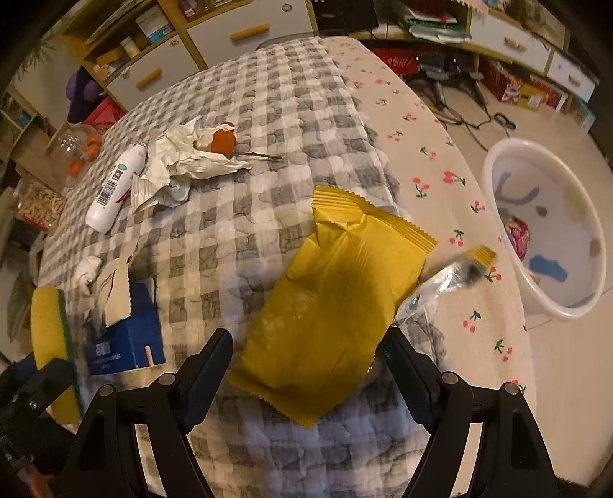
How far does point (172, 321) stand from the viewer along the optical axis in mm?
145

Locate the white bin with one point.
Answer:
(544, 230)

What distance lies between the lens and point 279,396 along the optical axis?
0.351 feet

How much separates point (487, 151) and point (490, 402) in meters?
0.72

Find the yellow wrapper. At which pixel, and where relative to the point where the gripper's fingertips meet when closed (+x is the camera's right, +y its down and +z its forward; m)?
(333, 298), offset (0.011, -0.023, -0.023)

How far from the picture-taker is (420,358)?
82 millimetres

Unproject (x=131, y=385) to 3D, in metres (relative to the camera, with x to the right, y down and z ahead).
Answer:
(-0.145, 0.095, 0.136)

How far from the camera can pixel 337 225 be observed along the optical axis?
0.11 m

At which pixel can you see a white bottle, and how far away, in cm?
[115, 187], 18.0 cm

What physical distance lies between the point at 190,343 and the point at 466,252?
0.19m

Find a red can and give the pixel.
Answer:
[517,233]

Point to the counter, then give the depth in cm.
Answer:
(291, 95), 19.3 cm

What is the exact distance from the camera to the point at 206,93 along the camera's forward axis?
238 mm

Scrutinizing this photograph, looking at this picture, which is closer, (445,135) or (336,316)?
(336,316)

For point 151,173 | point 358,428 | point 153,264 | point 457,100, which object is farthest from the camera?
point 457,100

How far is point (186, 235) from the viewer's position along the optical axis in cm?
16.4

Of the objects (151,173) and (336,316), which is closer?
(336,316)

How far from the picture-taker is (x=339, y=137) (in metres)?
0.16

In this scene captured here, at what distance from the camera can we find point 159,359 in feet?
0.44

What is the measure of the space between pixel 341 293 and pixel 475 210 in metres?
0.11

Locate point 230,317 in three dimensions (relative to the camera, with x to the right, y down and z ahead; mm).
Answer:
(-47, 29, 137)

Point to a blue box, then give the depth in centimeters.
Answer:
(127, 336), 12.2 centimeters

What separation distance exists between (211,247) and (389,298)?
0.394 ft
